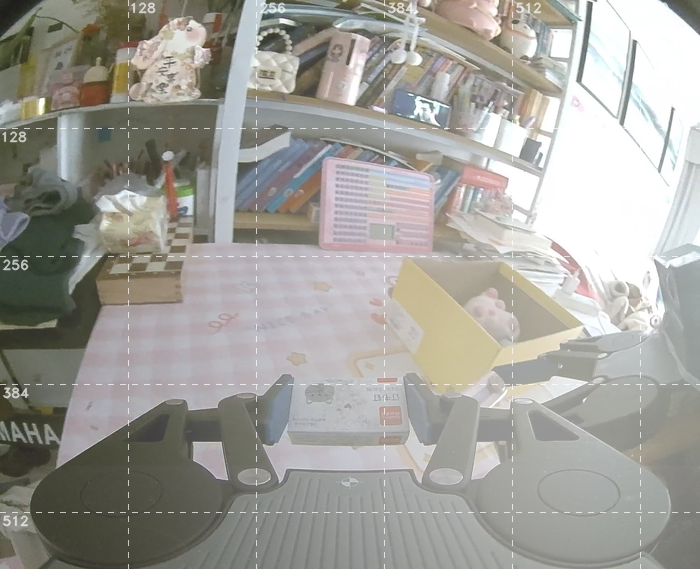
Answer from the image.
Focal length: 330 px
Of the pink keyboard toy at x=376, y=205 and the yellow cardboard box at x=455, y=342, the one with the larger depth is the pink keyboard toy.
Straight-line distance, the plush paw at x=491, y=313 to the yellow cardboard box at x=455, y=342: 16.1 cm.
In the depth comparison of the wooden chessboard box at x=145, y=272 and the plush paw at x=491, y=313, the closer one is the wooden chessboard box.
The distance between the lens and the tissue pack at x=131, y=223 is 42.9 cm.
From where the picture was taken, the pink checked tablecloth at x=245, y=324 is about 46.0 cm away.
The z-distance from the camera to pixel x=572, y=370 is 18.9 cm.
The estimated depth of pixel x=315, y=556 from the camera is 4.0 cm.
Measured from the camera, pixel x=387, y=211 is 78.6 cm away.
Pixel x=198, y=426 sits 8.5 cm from the camera.
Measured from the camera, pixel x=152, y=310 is 43.2 cm away.
